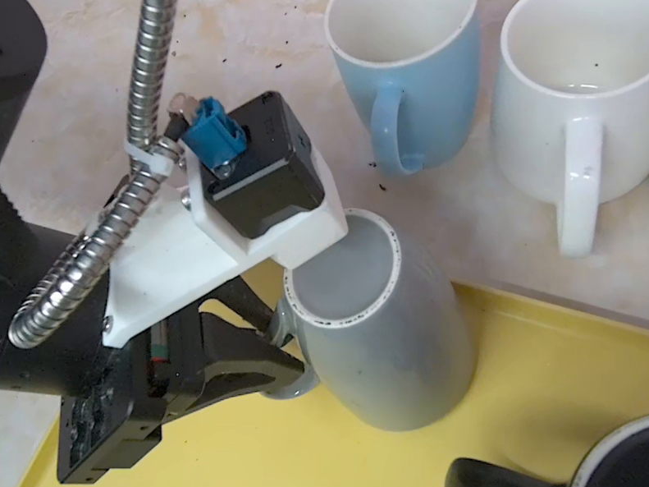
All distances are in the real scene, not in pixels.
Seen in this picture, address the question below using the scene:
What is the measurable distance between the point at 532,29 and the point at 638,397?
18.6cm

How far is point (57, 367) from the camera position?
0.195 metres

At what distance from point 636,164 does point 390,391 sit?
6.81 inches

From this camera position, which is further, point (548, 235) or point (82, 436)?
point (548, 235)

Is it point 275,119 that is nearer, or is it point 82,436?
point 275,119

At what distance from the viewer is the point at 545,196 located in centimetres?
31.7

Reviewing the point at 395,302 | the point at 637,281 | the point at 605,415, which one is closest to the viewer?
the point at 395,302

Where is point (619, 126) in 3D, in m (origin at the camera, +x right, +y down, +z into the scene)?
(0.140, -0.052, 0.263)

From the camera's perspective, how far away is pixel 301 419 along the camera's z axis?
1.031 ft

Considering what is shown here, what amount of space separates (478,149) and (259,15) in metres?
0.244

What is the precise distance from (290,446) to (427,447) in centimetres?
7.6

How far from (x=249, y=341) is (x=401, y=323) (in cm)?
6.6

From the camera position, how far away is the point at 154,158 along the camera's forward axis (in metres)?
0.143

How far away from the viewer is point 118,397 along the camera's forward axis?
18.9cm

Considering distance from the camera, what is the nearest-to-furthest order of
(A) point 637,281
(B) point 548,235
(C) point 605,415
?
(C) point 605,415 → (A) point 637,281 → (B) point 548,235

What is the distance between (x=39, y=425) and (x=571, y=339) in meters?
0.335

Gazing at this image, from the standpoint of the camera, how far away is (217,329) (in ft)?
0.738

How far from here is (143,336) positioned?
0.196m

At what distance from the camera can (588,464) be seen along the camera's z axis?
0.594ft

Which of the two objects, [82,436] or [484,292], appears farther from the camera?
[484,292]

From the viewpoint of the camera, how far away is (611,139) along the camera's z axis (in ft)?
0.885

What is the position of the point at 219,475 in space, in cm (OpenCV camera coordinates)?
(-6.0, 12.3, 31.4)

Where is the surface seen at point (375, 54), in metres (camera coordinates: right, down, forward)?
(0.031, -0.110, 0.344)
